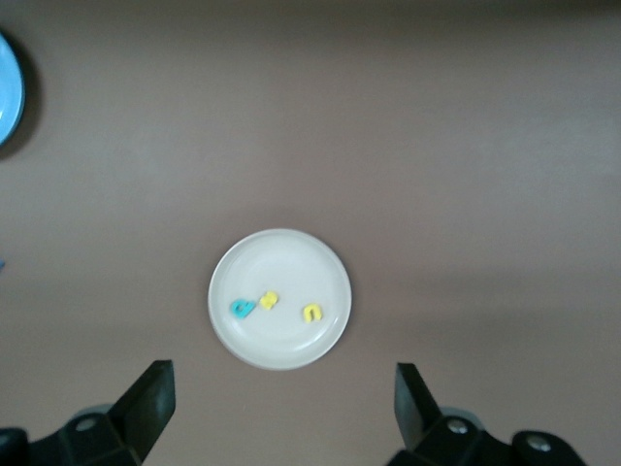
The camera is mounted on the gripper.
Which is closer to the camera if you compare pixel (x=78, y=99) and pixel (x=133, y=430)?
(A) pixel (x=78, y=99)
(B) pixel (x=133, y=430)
(B)
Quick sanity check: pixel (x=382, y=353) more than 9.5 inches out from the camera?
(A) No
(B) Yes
(B)
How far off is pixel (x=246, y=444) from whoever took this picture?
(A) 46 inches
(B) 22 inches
(B)
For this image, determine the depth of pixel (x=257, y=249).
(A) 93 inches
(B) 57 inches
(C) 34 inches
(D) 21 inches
(D)
